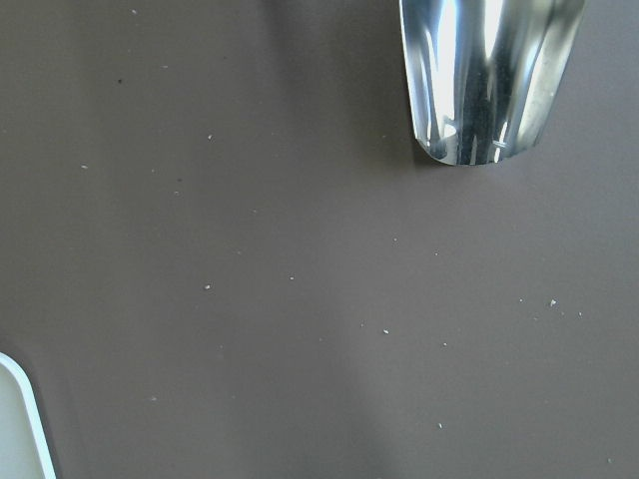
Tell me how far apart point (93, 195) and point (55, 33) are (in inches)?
4.15

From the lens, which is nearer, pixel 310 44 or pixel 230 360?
pixel 310 44

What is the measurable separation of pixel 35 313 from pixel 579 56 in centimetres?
38.5

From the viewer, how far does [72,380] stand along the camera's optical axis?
31.5 centimetres

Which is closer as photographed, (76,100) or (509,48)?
(509,48)

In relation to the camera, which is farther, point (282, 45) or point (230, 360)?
point (230, 360)

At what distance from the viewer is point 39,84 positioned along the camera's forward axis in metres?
0.298

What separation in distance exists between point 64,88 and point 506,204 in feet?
0.953

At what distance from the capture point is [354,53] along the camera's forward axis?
283 millimetres

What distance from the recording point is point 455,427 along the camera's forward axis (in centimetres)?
30.0

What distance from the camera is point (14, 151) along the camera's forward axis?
30.3cm

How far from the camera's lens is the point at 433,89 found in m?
0.259

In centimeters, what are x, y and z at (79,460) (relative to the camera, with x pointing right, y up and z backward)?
(-16.8, -15.5, -32.0)

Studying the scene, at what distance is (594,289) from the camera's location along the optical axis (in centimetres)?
28.6

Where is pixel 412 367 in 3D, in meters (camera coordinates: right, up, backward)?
(0.059, -0.084, -0.298)

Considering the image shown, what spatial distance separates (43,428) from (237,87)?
269mm

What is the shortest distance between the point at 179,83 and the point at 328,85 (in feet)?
0.311

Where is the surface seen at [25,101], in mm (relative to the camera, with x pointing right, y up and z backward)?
(-192, 89, -300)

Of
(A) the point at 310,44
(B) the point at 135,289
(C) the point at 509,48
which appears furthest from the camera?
(B) the point at 135,289

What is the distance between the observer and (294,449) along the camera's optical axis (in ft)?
1.014

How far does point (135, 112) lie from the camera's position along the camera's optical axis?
295 mm

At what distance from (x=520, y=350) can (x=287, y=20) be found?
253mm

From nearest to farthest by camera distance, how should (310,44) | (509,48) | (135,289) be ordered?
(509,48) < (310,44) < (135,289)
